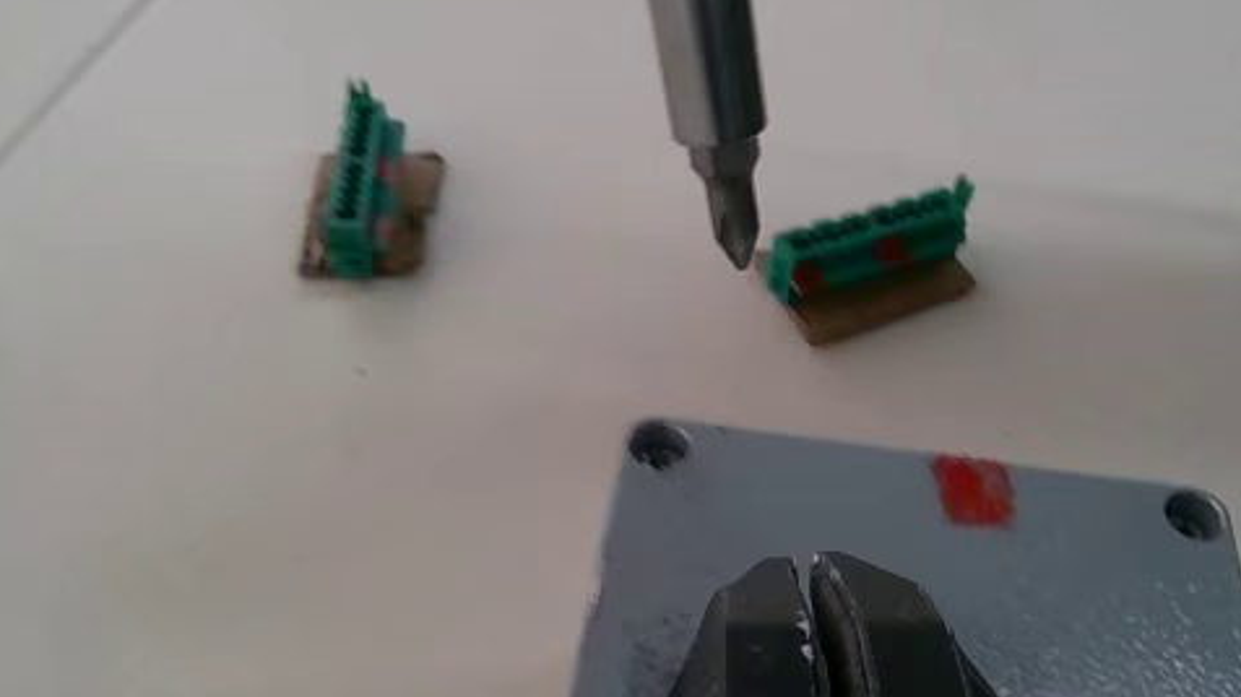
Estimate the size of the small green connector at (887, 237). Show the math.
Actual size ~ 4.1 cm
Endpoints: (764, 275), (963, 214)
Apparent size = sqrt((963 - 764)**2 + (275 - 214)**2) = 208 px
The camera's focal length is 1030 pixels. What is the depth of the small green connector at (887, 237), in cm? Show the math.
Distance = focal length * actual size / apparent size = 1030 * 4.1 / 208 = 20.3 cm
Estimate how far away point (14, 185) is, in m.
0.203
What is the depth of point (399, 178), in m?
0.205
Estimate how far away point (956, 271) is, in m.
0.204
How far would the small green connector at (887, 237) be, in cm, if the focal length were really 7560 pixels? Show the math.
Distance = focal length * actual size / apparent size = 7560 * 4.1 / 208 = 149.0 cm
